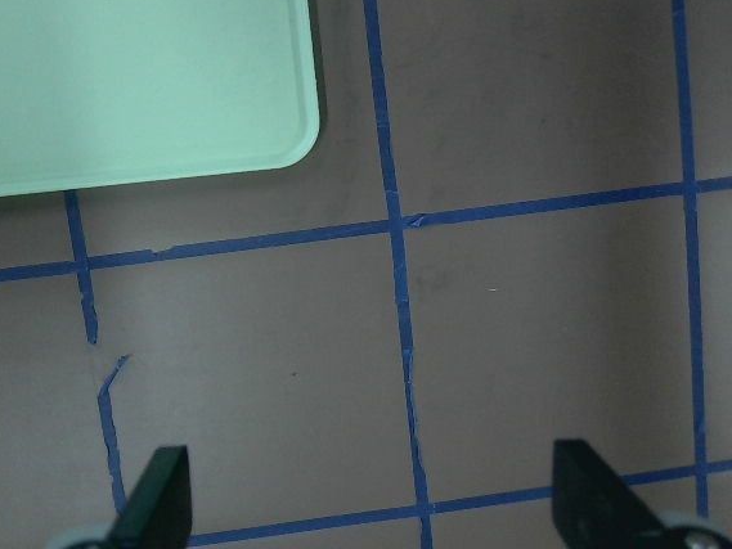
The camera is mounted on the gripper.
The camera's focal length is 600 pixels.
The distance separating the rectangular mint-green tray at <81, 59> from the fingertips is 38.6 centimetres.
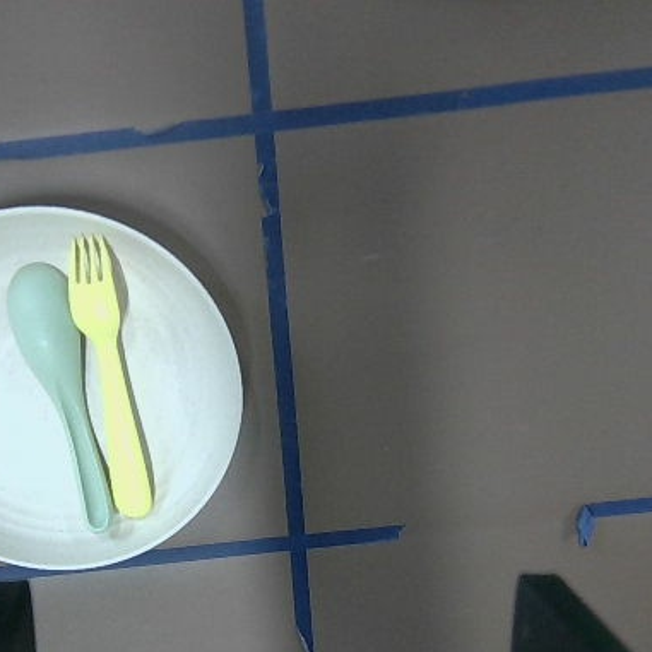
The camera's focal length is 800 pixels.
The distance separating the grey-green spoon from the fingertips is 28.2 centimetres.
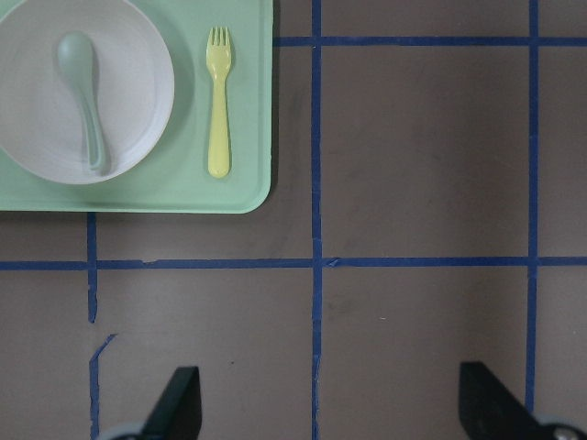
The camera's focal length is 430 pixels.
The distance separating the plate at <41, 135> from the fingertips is 42.9 centimetres.
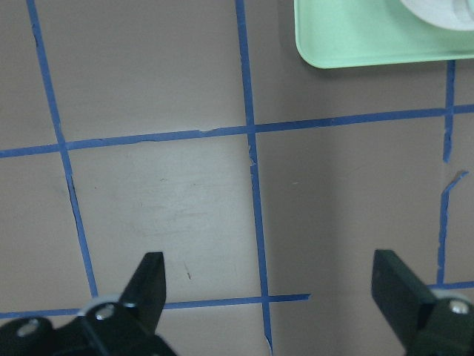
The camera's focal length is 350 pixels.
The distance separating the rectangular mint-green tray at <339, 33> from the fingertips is 32.9 centimetres.
